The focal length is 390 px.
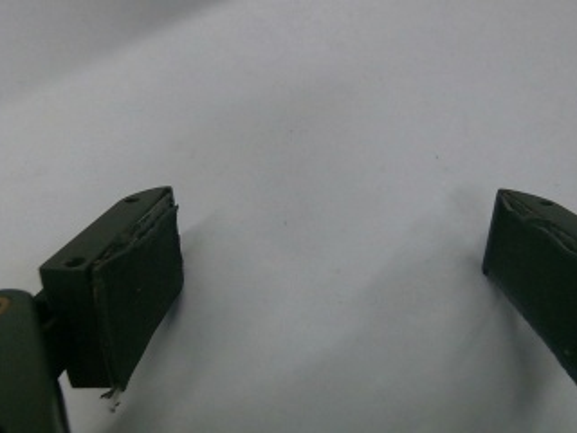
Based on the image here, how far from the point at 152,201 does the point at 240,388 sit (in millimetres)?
47

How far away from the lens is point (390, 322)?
0.316 feet

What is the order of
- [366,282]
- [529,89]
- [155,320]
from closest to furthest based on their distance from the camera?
[155,320]
[366,282]
[529,89]

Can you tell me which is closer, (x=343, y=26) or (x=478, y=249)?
(x=478, y=249)

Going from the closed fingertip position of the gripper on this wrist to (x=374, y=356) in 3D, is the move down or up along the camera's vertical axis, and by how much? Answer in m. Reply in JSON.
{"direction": "down", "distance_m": 0.038}

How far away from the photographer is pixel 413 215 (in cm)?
10.9

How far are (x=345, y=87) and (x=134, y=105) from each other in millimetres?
69

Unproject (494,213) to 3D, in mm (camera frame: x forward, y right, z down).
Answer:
(86, 47, -1)

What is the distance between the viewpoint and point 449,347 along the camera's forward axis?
93 mm

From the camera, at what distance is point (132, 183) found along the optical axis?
0.380 feet

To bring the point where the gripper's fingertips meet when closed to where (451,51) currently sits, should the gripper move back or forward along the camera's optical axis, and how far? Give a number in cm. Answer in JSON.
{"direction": "forward", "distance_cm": 2.8}

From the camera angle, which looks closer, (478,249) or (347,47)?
(478,249)

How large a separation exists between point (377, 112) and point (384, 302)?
6.1 cm

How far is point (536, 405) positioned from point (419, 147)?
0.244 feet

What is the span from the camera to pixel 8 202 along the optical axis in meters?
0.114

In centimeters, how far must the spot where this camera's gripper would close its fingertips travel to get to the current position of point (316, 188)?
0.7

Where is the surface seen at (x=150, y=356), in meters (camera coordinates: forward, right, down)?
(0.095, -0.033, 0.033)

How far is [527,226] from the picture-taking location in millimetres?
75

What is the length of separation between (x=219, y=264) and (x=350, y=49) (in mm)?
88

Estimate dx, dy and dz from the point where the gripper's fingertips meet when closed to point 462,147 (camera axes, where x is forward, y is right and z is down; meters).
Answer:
(0.011, 0.044, -0.017)

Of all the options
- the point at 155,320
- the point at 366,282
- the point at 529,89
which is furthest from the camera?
the point at 529,89

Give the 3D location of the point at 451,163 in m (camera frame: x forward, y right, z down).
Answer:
(0.116, 0.049, -0.016)

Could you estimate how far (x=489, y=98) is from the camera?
126 mm

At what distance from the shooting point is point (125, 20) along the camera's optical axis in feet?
0.477

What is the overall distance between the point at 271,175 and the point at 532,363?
8.3 cm

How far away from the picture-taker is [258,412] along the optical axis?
89mm

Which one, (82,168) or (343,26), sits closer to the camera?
(82,168)
